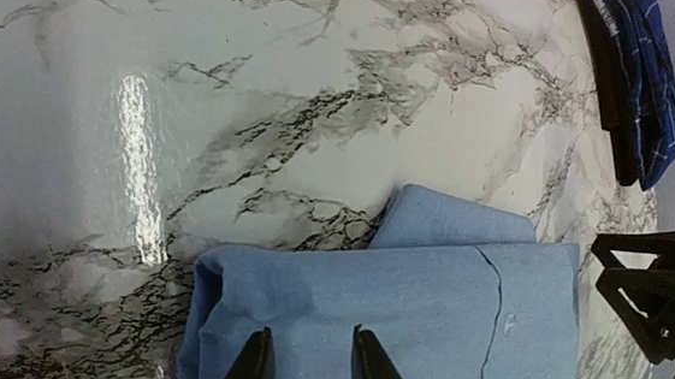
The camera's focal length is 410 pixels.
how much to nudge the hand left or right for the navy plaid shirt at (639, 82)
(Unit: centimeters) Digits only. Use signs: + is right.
33.2
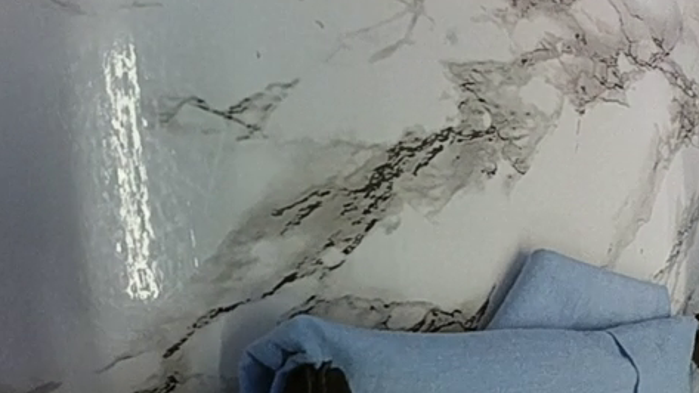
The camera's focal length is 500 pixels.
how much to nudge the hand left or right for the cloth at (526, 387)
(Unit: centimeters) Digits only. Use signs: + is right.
6.8
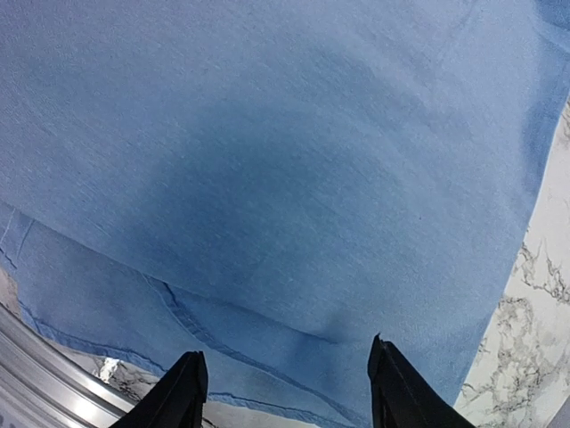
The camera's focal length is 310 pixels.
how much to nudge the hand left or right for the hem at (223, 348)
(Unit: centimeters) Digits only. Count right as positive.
-2.7
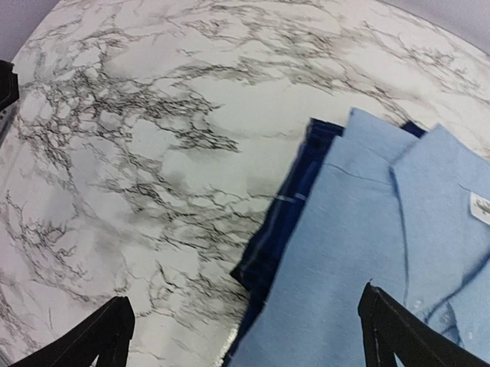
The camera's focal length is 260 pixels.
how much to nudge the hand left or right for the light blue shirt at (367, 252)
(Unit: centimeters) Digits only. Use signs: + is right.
7.4
